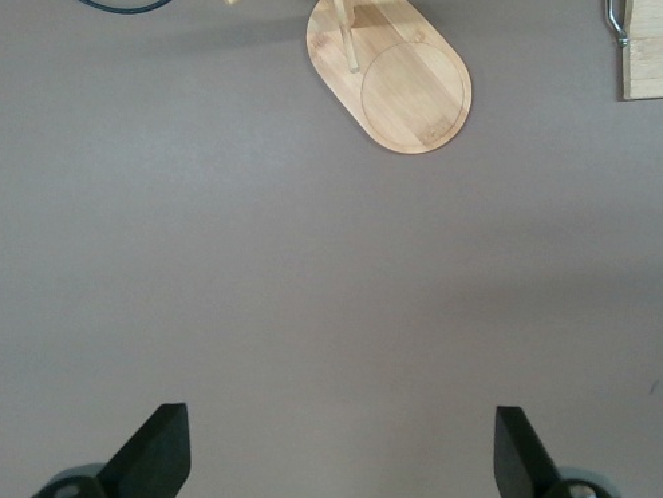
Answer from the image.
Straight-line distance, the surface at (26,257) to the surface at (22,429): 227 millimetres.
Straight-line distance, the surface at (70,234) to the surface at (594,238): 644 millimetres.
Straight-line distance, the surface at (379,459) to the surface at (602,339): 322 millimetres.
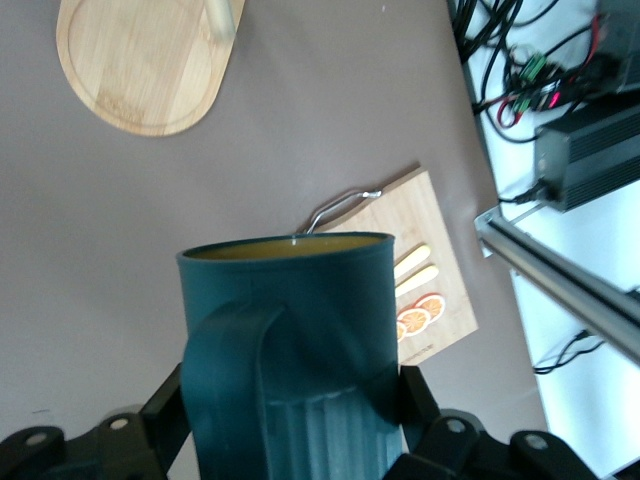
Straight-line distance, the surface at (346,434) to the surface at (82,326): 470 millimetres.
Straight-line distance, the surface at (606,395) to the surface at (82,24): 1268 millimetres.
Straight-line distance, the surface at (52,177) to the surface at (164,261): 142 millimetres.
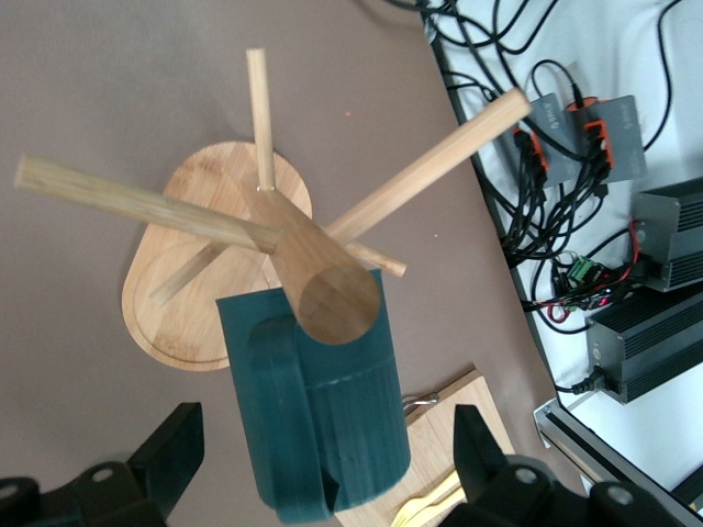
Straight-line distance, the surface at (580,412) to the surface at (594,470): 149 millimetres.
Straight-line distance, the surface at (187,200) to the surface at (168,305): 97 millimetres.
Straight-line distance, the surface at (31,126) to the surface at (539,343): 583 millimetres.
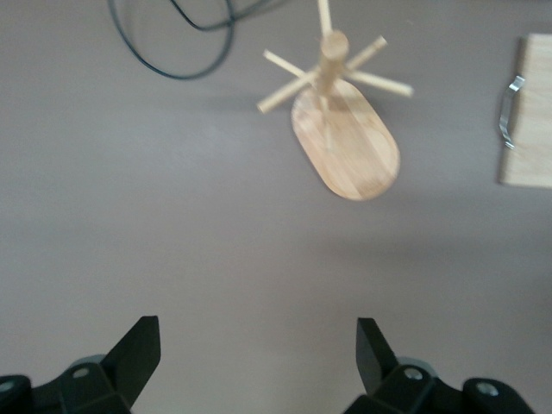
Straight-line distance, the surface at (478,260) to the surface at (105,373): 642 millimetres.
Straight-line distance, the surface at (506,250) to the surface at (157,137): 658 millimetres.
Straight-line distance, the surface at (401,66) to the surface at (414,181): 196 millimetres.
